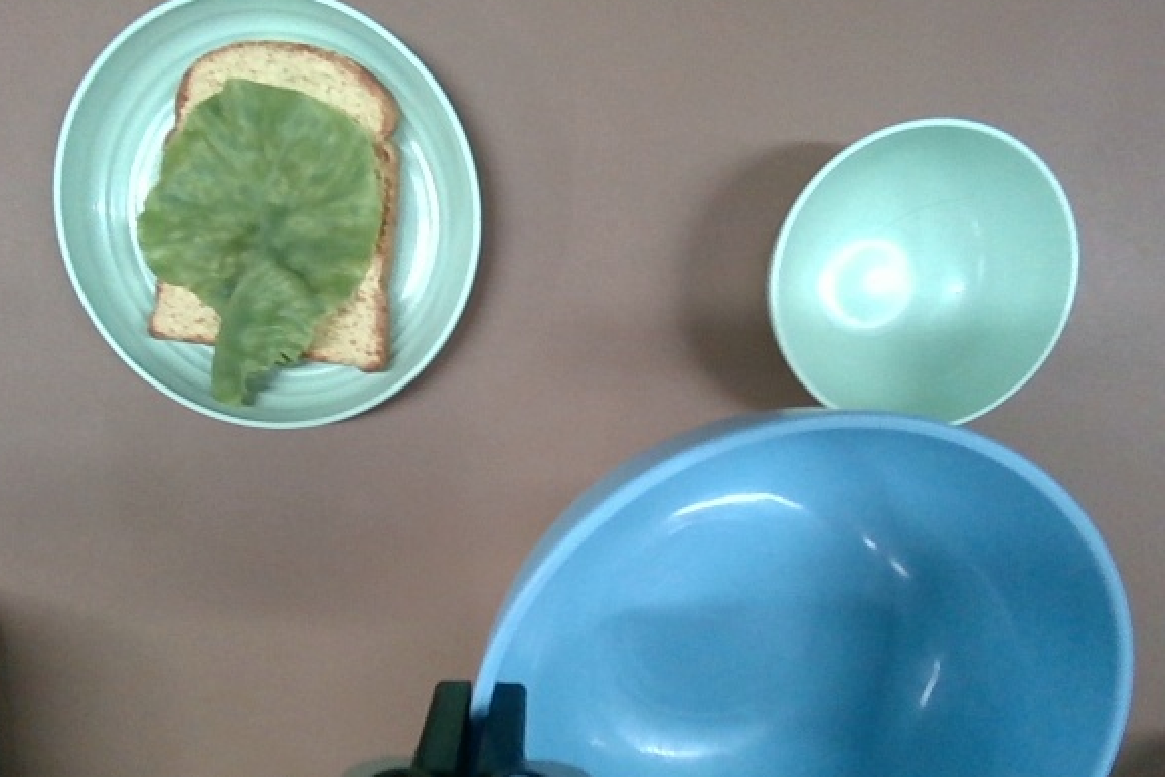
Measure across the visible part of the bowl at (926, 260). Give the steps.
True size: about 13.0 cm
Opposite edges: (776, 247), (1075, 285)
Apparent size = sqrt((1075 - 776)^2 + (285 - 247)^2) = 301 px
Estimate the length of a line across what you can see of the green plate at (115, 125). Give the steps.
True size: about 19.9 cm
Opposite edges: (55, 206), (479, 206)
Apparent size = 479 - 55 = 424 px
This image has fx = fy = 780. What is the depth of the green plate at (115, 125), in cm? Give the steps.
Distance = focal length * true size / apparent size = 780 * 19.9 / 424 = 36.6 cm
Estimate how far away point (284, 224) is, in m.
0.355
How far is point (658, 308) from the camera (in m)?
0.396
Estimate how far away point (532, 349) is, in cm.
40.0
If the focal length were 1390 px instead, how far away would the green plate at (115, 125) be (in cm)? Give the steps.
Distance = focal length * true size / apparent size = 1390 * 19.9 / 424 = 65.2 cm
